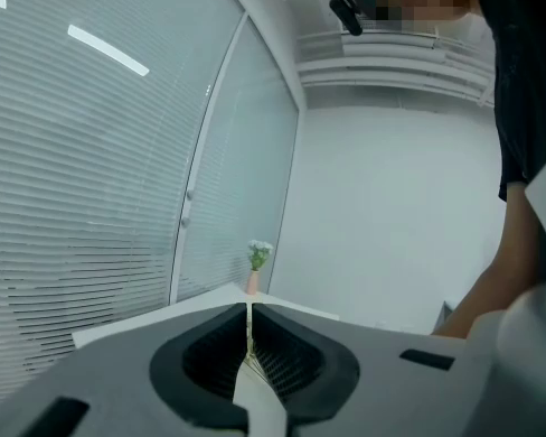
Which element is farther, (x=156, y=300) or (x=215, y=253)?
(x=215, y=253)

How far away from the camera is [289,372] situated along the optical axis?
2.44 inches

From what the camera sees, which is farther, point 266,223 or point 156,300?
point 266,223

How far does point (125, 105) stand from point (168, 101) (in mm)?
150

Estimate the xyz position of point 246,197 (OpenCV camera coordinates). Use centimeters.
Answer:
(-13.8, -11.1, 88.4)

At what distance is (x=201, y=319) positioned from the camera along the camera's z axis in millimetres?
72

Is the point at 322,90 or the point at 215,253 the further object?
the point at 322,90

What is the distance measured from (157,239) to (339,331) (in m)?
0.572

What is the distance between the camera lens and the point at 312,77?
990mm

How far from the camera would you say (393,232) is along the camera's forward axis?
38.66 inches

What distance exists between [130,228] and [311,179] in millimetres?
1123

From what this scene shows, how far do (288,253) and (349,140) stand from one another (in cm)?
92.8

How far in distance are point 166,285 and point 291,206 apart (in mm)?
966

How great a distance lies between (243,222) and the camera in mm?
897

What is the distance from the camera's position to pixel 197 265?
655 mm

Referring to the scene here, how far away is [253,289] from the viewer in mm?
818

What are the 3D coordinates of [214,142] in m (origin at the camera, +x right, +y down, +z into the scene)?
(-0.235, -0.315, 0.635)

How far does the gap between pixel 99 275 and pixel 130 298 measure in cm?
13.5

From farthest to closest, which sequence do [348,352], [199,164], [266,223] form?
1. [266,223]
2. [199,164]
3. [348,352]

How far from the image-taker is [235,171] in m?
0.776

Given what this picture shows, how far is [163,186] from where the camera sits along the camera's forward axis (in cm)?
46.9

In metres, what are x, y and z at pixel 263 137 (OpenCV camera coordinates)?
(-0.047, -0.470, 0.925)

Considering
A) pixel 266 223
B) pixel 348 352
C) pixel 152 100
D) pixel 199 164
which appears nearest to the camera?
pixel 348 352
